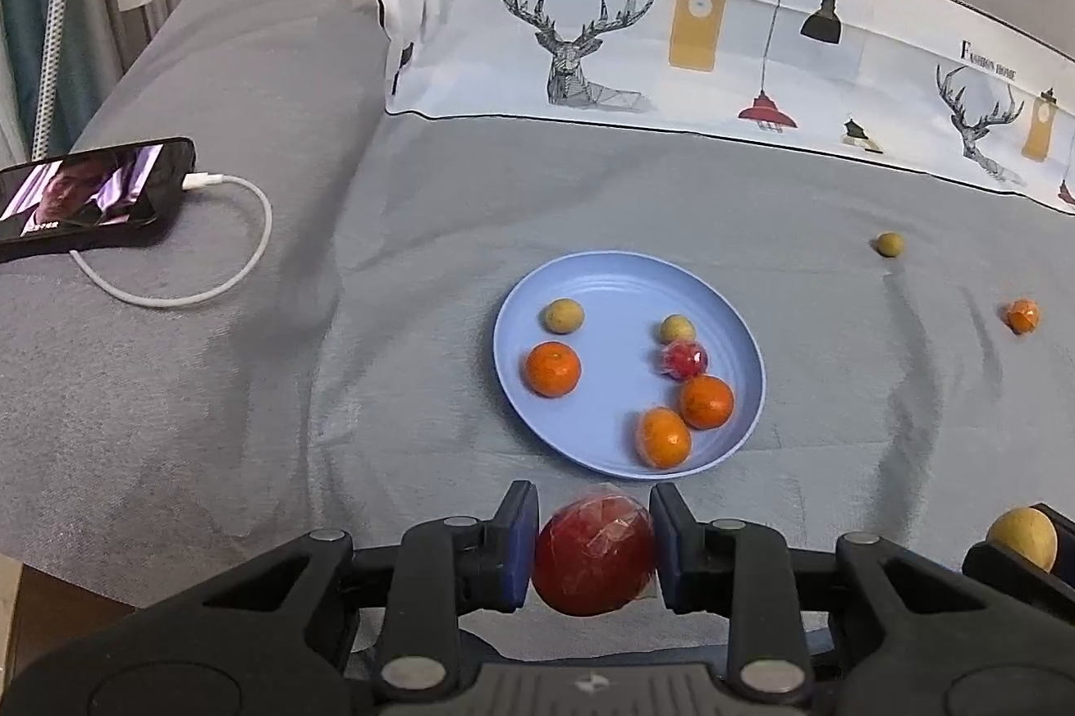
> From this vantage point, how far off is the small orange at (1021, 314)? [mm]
553 millimeters
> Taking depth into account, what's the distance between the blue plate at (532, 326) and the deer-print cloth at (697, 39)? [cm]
46.8 centimeters
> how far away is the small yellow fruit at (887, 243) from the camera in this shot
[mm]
588 millimeters
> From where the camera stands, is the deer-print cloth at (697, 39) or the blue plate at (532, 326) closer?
The blue plate
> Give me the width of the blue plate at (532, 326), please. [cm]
19.9 centimeters
